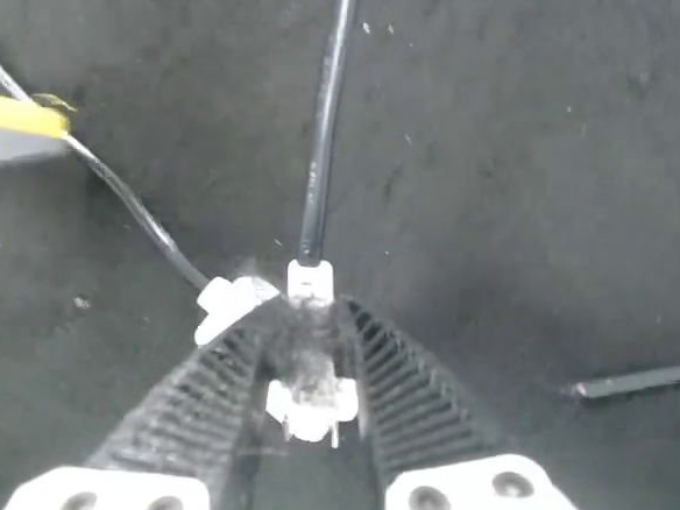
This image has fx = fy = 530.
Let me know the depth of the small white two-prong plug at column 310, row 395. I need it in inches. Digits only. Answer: 4.8
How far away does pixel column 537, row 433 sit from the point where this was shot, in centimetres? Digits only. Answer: 17.3
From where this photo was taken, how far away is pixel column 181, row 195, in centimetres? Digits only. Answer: 18.9
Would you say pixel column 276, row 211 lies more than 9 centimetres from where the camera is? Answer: yep
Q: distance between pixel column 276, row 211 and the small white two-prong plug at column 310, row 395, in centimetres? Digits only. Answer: 8.2
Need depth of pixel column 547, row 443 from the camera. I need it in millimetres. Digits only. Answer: 173
